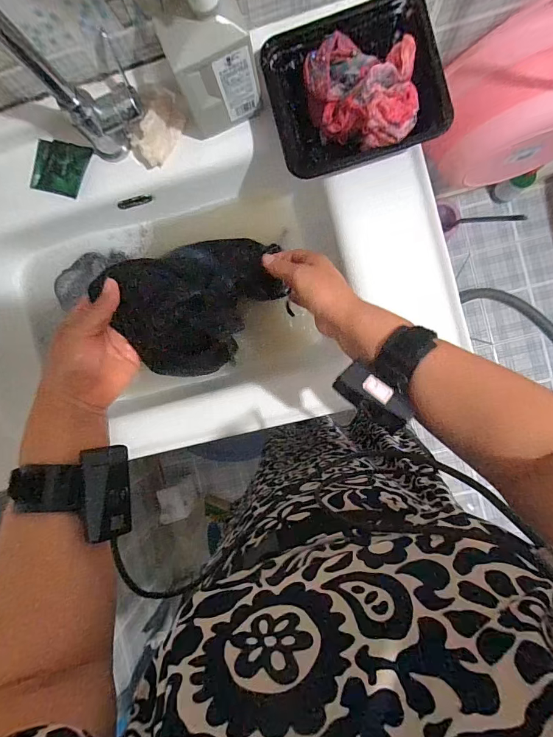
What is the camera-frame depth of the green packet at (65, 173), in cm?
52.3
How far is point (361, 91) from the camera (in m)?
0.398
